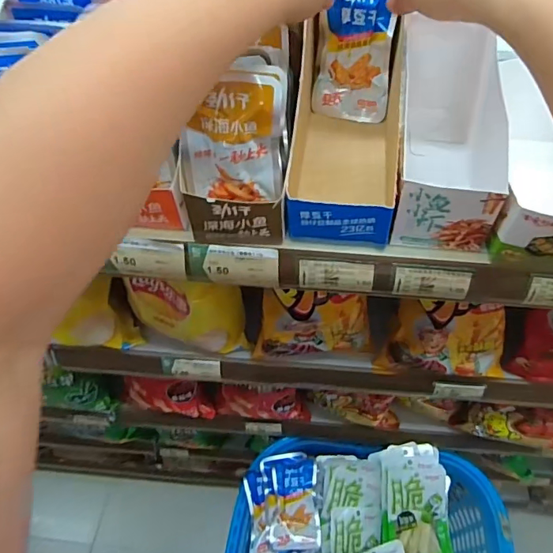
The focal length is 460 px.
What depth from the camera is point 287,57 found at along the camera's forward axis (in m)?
0.35

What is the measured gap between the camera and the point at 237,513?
0.72 m

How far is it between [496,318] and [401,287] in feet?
0.51

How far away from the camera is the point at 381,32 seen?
15.77 inches

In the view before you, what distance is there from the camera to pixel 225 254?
368mm

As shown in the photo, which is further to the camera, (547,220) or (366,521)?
(366,521)

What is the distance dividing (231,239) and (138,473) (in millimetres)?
1108

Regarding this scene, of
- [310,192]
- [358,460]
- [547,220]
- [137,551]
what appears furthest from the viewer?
[137,551]

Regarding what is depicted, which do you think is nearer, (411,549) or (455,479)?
(411,549)

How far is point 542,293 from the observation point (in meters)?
0.34

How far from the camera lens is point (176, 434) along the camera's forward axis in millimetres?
898

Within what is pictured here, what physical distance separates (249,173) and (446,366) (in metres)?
0.32

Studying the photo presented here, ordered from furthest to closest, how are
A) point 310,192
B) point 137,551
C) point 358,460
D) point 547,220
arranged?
point 137,551
point 358,460
point 310,192
point 547,220

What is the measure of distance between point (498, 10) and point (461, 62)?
0.19m

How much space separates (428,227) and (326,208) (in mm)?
77

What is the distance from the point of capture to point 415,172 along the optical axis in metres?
0.40

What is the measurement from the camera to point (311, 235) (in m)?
0.35

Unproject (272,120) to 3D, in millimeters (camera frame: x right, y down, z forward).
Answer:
(-1, -101, 297)

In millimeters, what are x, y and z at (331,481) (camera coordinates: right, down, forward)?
(88, 313, 715)

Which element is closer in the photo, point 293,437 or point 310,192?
point 310,192

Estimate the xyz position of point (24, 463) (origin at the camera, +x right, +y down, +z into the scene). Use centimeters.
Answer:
(-9.7, 7.2, 19.5)

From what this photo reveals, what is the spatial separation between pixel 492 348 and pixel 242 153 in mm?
356

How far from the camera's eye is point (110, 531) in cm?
135.3
